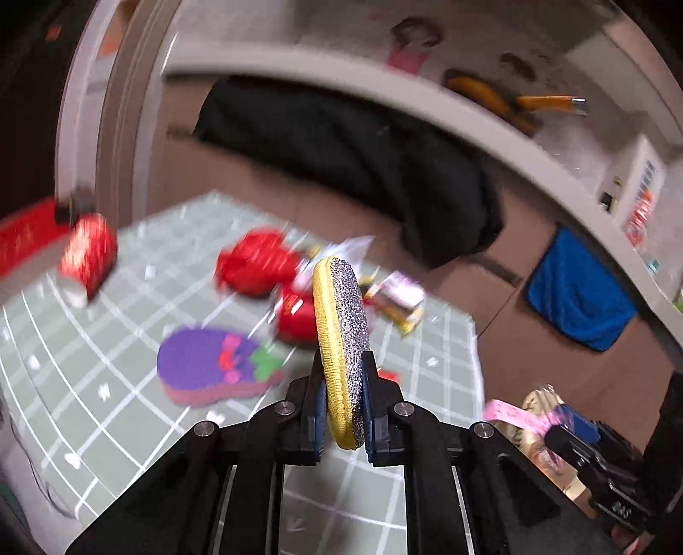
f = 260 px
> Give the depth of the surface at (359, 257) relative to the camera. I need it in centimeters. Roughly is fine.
About 33 cm
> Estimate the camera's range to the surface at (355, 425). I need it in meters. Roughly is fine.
About 0.09 m
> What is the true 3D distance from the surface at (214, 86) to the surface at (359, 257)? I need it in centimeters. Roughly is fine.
About 50 cm
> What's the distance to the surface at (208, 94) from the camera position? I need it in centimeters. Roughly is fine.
About 40 cm
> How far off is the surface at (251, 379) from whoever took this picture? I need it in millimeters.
About 193 mm
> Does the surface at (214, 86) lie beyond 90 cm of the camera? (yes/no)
No
